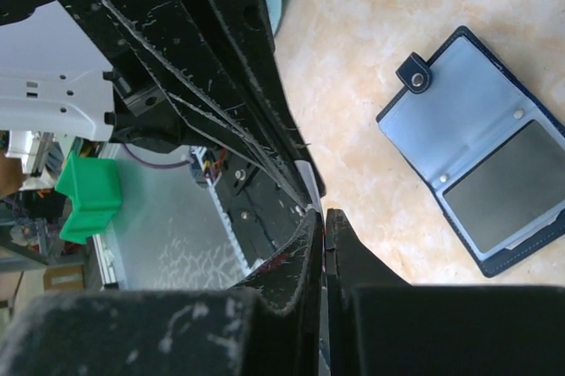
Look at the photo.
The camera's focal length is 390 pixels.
**Along its longest axis, how long is the wallet? A rough figure will do.**
Best guess, 152 mm.

**How far away from the viewer does the wallet sit? A rough figure will do.**
About 265 mm from the camera.

**I'd like to know the width of the wallet. A rough figure will do.**
Approximately 100 mm.

